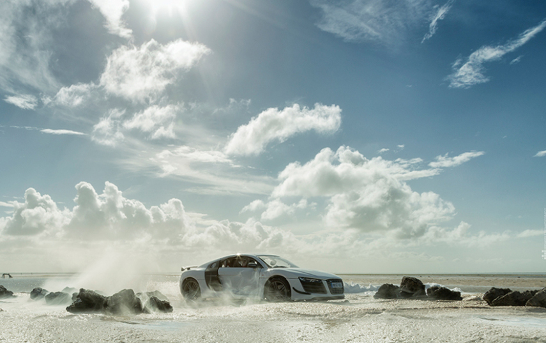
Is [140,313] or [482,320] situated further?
[140,313]

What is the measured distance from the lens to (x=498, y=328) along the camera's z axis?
14.5ft

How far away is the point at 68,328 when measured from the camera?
193 inches

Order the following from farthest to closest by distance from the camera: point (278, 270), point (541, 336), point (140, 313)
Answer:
point (278, 270)
point (140, 313)
point (541, 336)

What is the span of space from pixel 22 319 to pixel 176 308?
11.7 feet

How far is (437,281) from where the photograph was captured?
2628 centimetres

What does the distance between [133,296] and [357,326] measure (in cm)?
443

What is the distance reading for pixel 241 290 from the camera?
33.0ft

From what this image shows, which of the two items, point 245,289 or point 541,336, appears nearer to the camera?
point 541,336

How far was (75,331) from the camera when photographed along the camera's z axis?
4.73 metres

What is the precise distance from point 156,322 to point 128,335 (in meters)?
1.47

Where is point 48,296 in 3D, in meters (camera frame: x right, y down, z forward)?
(-5.94, 3.30, 9.94)

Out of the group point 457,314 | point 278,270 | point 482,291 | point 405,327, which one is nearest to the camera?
point 405,327

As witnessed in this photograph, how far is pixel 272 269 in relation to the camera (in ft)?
32.3

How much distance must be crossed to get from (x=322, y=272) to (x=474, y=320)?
17.5 ft

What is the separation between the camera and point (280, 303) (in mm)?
8375

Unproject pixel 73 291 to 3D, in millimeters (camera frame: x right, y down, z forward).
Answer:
(-6071, 3658, 11430)

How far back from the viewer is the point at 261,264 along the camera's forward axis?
401 inches

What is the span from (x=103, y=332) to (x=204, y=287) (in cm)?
615

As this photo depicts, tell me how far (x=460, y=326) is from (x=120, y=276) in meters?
14.2

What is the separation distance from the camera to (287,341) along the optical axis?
13.7 ft

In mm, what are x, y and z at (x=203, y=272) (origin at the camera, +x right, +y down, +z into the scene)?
(-2008, 2910, 10820)

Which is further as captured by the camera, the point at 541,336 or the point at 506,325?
the point at 506,325
